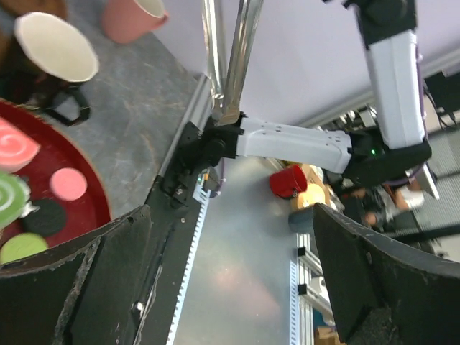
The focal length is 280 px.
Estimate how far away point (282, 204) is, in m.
0.860
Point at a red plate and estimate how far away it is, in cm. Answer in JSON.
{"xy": [88, 212], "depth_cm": 38.6}
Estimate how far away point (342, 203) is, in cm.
322.8
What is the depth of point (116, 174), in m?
0.448
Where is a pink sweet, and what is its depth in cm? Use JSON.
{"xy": [67, 182], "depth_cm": 37.1}
